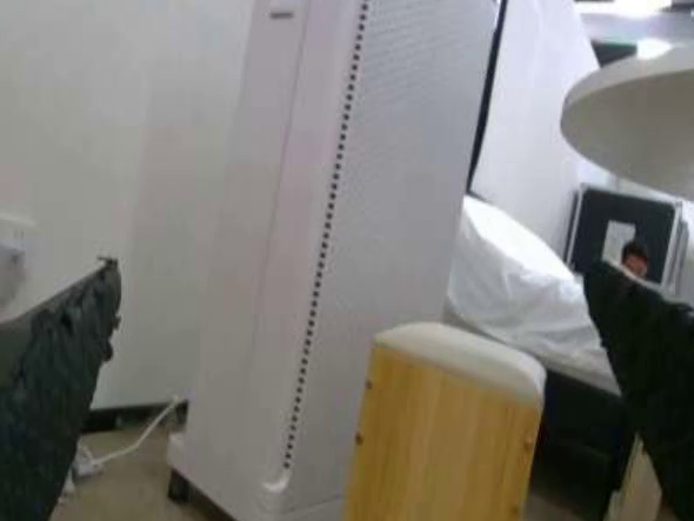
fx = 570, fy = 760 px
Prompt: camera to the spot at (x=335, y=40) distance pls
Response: 1031 mm

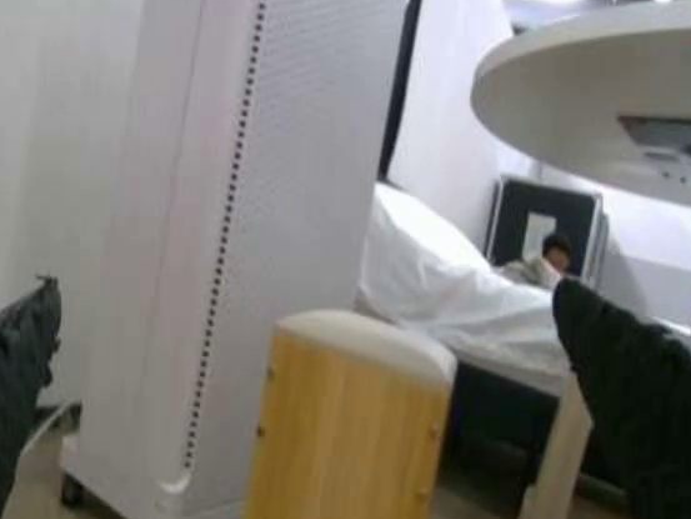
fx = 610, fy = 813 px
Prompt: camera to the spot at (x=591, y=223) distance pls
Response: 4849 mm

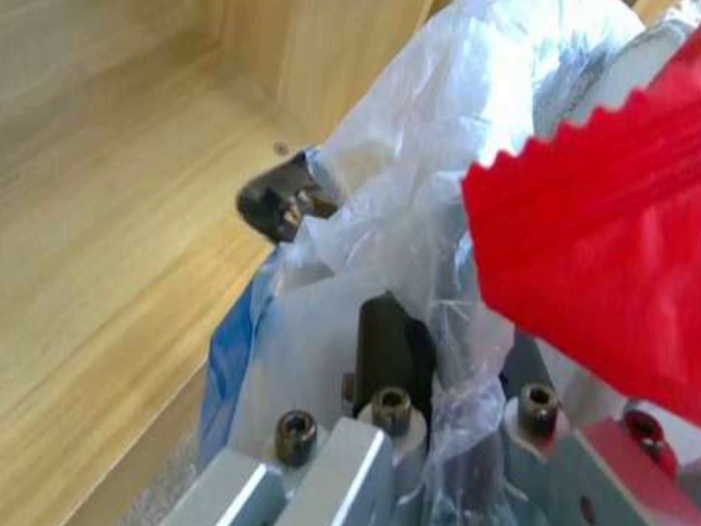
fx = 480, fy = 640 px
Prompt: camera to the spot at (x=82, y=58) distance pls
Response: 450 mm

